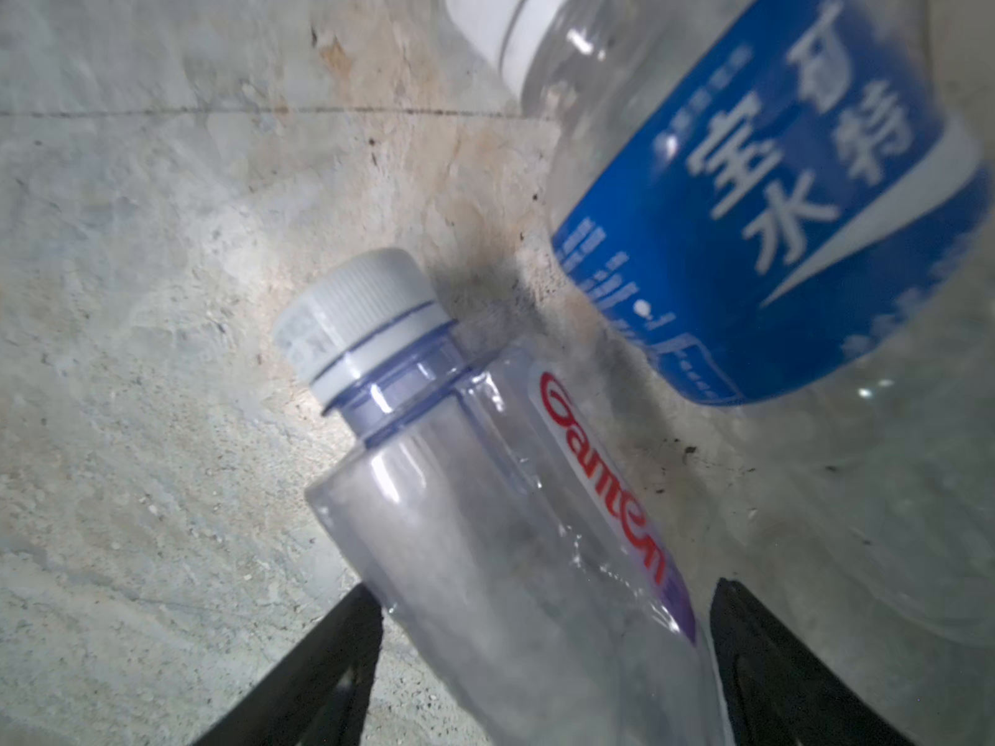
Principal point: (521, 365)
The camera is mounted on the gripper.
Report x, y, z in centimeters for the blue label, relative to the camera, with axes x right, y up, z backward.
3.2, 1.9, -5.7
